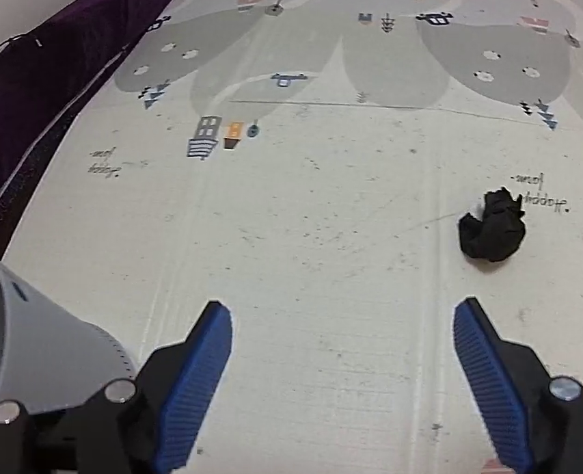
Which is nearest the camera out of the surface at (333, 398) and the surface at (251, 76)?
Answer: the surface at (333, 398)
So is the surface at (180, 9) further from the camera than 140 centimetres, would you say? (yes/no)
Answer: no
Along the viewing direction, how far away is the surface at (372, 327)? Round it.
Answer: 54 centimetres
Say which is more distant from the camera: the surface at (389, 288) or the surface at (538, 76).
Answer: the surface at (538, 76)
